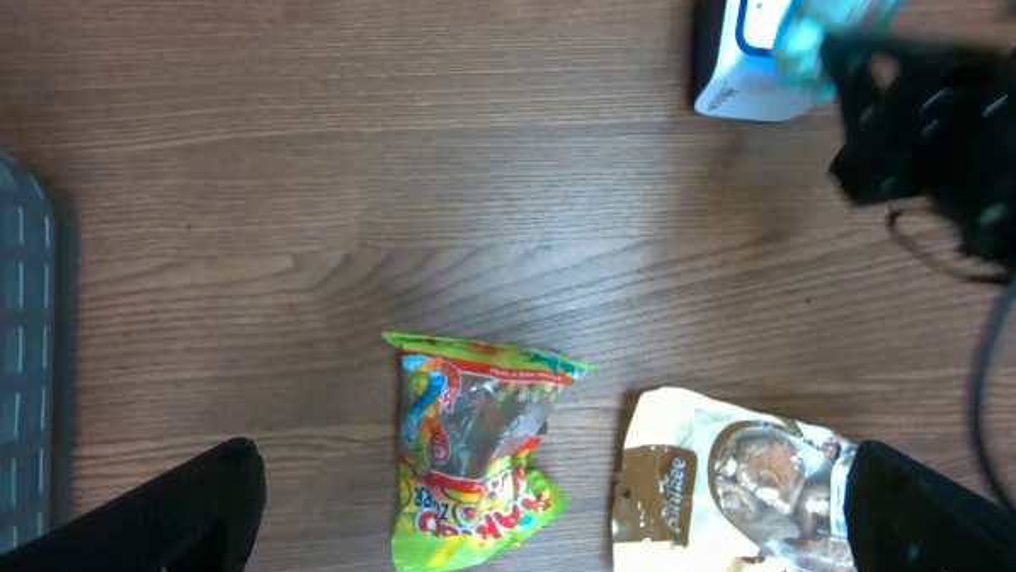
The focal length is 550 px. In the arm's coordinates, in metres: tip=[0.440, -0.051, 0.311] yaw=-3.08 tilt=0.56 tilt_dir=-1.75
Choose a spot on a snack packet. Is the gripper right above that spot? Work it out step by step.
Snack packet: pixel (482, 390)
Going straight down, the gripper lands at: (483, 358)
Gap right in the picture ≈ -0.001 m
Gap up in the picture ≈ -0.020 m
Picture right, in the arm's axes = (cos(yaw), sin(yaw)) = (cos(-3.08), sin(-3.08)) = (-0.998, -0.062)
Picture up, in the arm's axes = (-sin(yaw), cos(yaw)) = (0.062, -0.998)
Move = gap right × picture right + gap up × picture up = -0.001 × (-0.998, -0.062) + (-0.020) × (0.062, -0.998) = (0.000, 0.020) m
New position = tip + move = (0.440, -0.051) + (0.000, 0.020) = (0.440, -0.031) m
Length of the move = √(0.000² + 0.020²) = 0.02000 m
Lined up (within 0.02 m)? 0.02000 ≥ 0.02, so no
